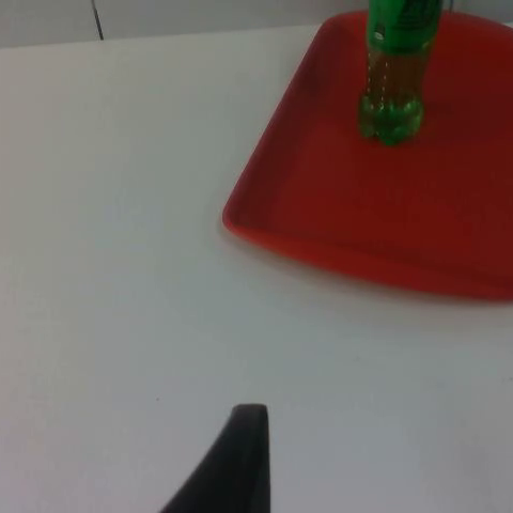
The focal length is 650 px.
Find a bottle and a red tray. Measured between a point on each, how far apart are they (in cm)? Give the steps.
Bottle: pixel (403, 26), depth ≈ 51.1 cm
Red tray: pixel (444, 213), depth ≈ 55.1 cm
Difference in the image plane ≈ 14.7 cm
Depth difference = 55.1 - 51.1 = 4.0 cm
Distance = √(difference in the image plane² + depth difference²) = √(14.7² + 4.0²) = 15.2 cm
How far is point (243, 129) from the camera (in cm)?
62.7
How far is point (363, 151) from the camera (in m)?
0.601
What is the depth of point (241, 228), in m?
0.522
